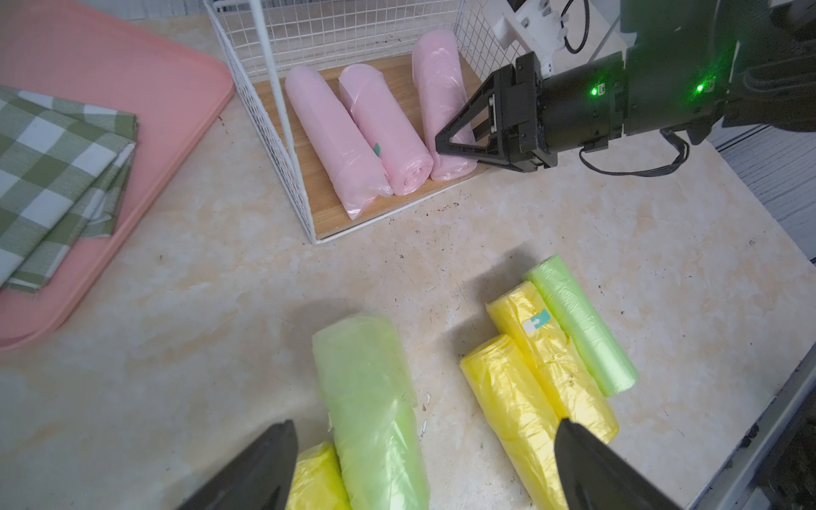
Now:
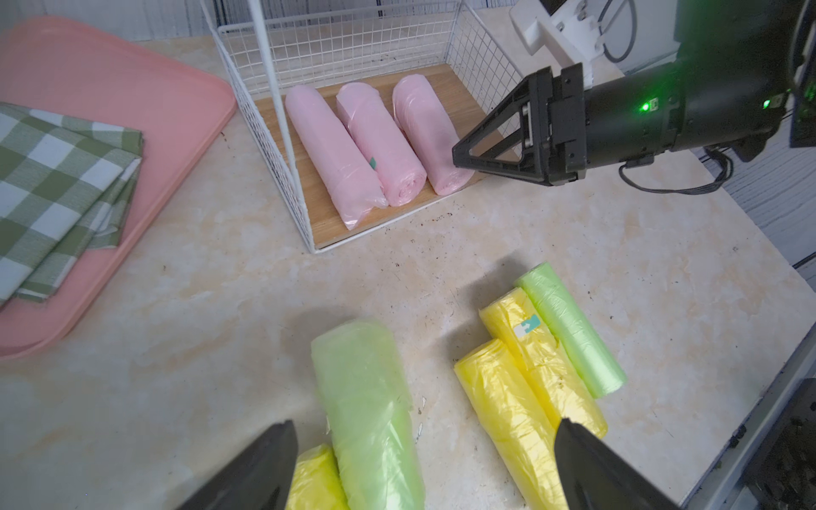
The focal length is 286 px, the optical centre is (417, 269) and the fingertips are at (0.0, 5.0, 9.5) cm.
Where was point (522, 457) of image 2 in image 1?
[531, 457]
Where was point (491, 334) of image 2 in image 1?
[499, 329]
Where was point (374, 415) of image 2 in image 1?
[377, 413]
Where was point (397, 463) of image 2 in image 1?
[401, 463]
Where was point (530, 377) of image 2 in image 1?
[539, 374]
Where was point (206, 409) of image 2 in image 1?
[204, 403]
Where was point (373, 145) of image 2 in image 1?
[377, 131]
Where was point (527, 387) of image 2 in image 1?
[536, 385]
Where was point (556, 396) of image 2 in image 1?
[566, 394]
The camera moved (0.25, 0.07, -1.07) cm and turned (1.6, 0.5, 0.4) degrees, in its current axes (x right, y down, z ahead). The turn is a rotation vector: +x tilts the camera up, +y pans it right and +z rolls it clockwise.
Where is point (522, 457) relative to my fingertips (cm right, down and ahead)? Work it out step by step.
In image 1: (531, 457)
Lens distortion: small, but non-square pixels can throw off triangulation
Depth by eye ≈ 22.2 cm
Right of the camera ≈ 8.1 cm
Down from the camera ≈ 13.6 cm
From the fingertips = (right, down, depth) − fingertips = (8.1, 13.6, 22.2) − (0.0, 5.0, 9.5) = (8.1, 8.6, 12.7) cm
Would the fingertips close on that exact spot? no
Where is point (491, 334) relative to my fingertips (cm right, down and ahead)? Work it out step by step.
In image 1: (499, 329)
Lens distortion: small
Corrected for the turn = (499, 329) rotated by (-1.6, -0.5, -0.4) degrees = (497, 337)
Parallax in x = 497 − 491 = 6 px, too small to triangulate
Depth by eye ≈ 27.6 cm
Right of the camera ≈ 7.1 cm
Down from the camera ≈ 5.8 cm
From the fingertips = (right, down, depth) − fingertips = (7.1, 5.8, 27.6) − (0.0, 5.0, 9.5) = (7.1, 0.8, 18.1) cm
Would the fingertips close on that exact spot? no
